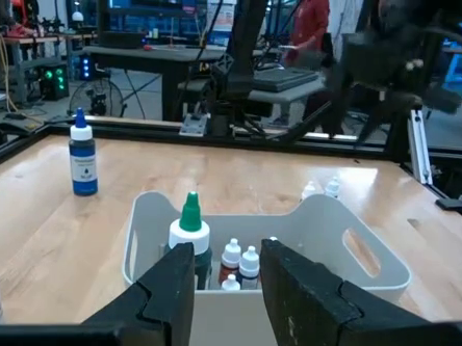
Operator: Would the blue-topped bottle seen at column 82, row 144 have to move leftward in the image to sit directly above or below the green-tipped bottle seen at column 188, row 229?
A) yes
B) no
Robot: B
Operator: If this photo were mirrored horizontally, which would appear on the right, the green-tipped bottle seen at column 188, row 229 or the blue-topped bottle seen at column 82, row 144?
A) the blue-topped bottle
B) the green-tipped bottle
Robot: A
